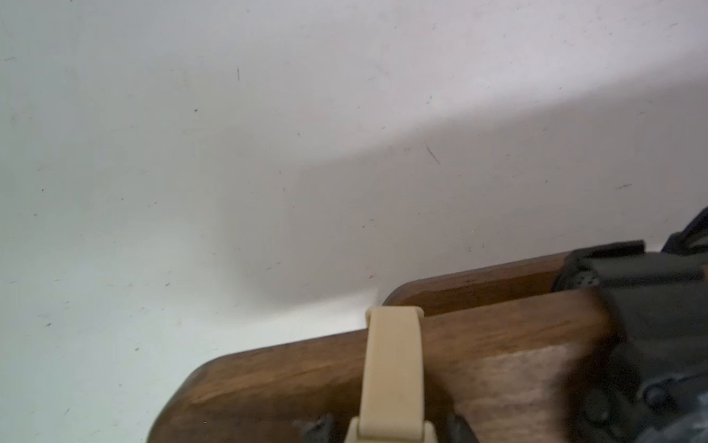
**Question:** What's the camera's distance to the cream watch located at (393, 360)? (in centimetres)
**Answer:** 8.8

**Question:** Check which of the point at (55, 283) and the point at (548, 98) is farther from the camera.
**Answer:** point at (55, 283)

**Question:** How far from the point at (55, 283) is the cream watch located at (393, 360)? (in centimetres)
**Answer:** 19.6

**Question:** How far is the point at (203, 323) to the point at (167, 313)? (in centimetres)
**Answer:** 1.9

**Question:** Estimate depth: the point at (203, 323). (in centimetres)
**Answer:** 18.9

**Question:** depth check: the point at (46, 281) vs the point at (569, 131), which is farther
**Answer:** point at (46, 281)

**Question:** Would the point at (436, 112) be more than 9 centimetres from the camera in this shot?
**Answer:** yes

